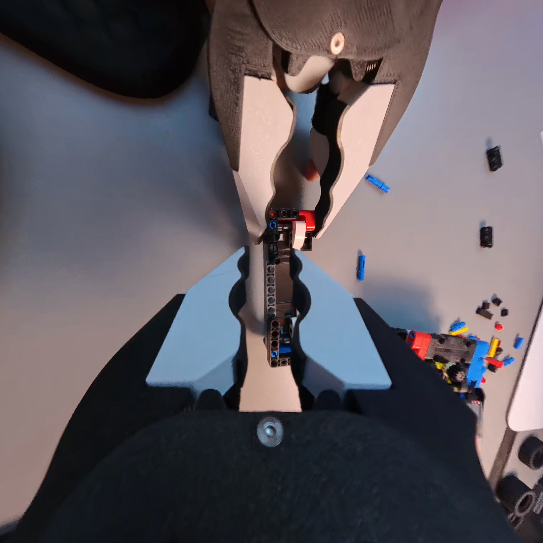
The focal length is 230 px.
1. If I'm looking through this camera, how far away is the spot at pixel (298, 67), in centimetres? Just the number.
9.6
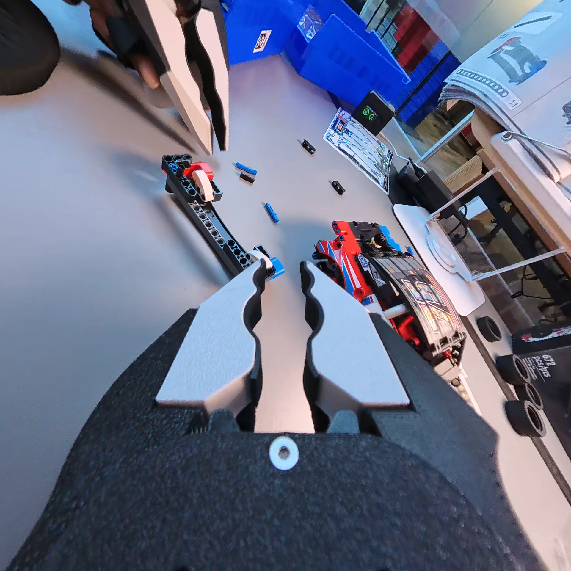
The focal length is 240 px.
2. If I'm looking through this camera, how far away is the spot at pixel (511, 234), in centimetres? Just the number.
136.0
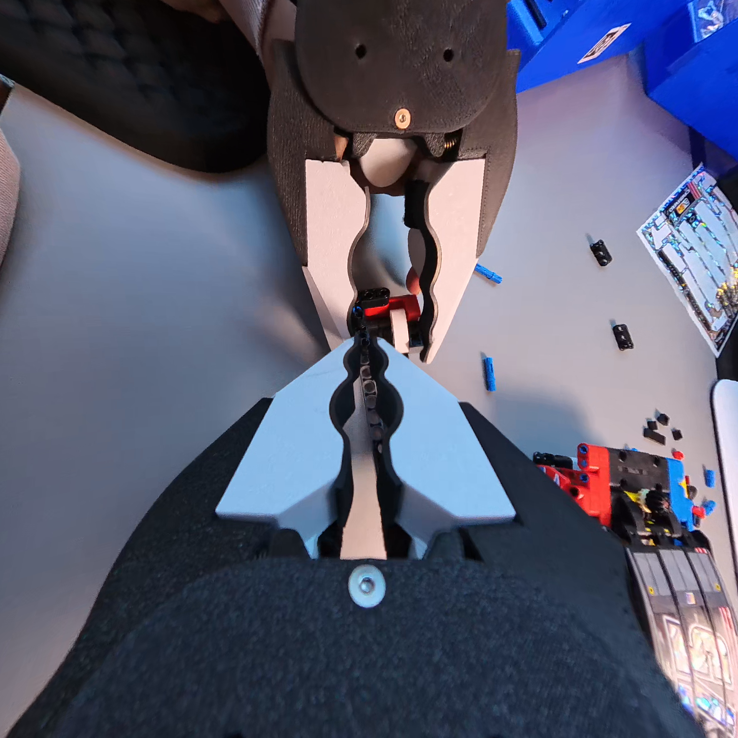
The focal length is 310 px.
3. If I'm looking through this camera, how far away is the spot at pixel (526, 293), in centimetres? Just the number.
24.6
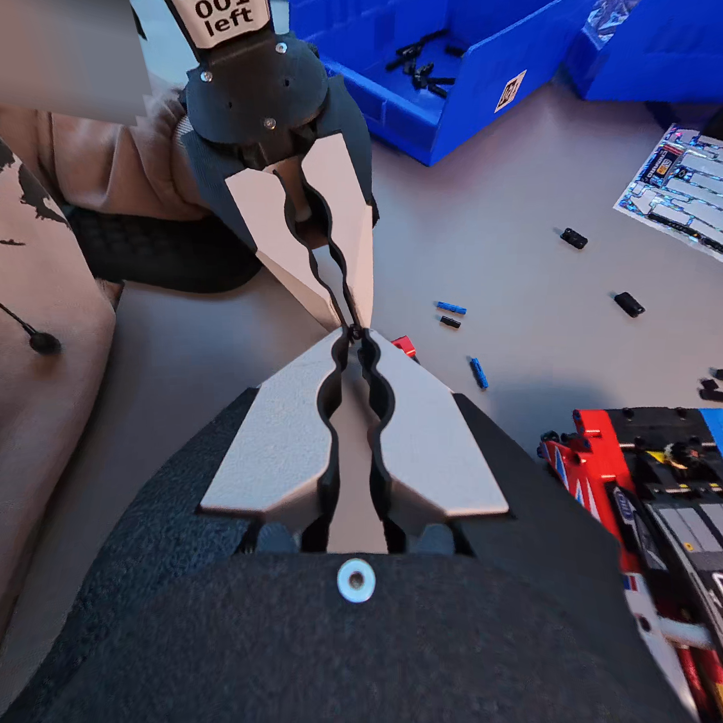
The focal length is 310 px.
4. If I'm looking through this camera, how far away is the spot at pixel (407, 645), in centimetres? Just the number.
4.3
